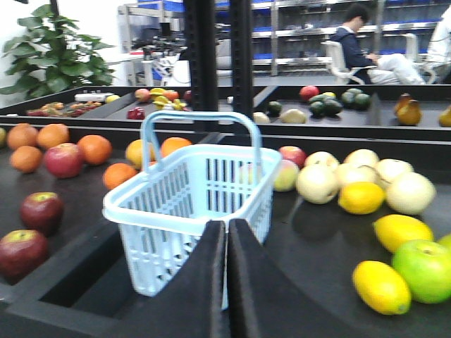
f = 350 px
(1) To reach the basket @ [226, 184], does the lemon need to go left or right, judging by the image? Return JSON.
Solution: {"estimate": "left"}
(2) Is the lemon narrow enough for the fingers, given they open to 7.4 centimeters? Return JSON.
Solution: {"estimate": true}
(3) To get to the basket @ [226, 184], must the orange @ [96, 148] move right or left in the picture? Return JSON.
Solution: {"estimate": "right"}
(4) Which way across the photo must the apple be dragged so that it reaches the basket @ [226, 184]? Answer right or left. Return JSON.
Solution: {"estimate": "left"}
